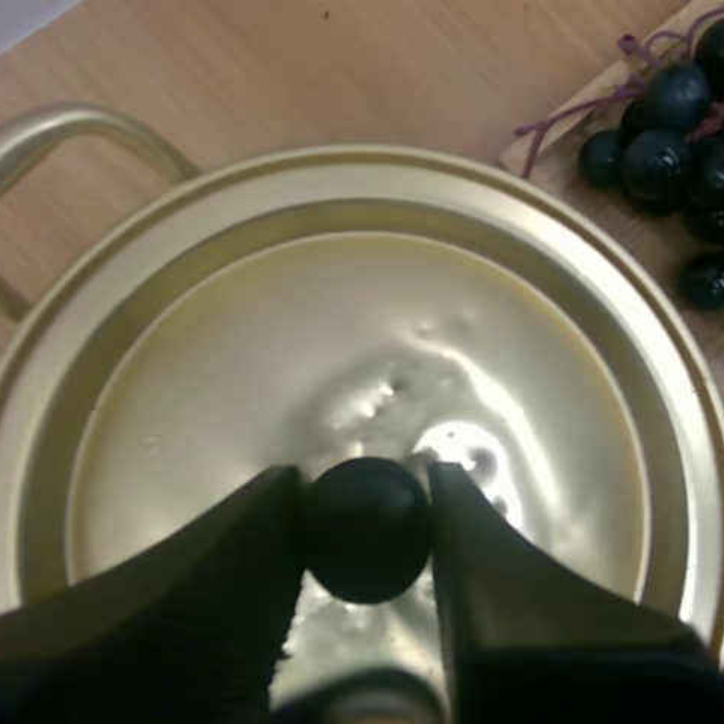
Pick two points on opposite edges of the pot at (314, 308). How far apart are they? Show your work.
Actual size ≈ 15.8 cm
Edges: (0, 364), (719, 397)
Size in the image = √((719 − 0)² + (397 − 364)²) = 720 px
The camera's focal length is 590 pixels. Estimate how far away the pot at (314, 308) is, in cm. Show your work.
Depth = focal length × actual size ÷ size in the image = 590 × 15.8 ÷ 720 = 12.9 cm
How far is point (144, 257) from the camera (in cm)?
12.7
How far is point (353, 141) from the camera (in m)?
0.220
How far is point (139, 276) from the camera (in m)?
0.127
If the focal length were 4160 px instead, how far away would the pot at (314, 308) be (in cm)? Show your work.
Depth = focal length × actual size ÷ size in the image = 4160 × 15.8 ÷ 720 = 91.3 cm
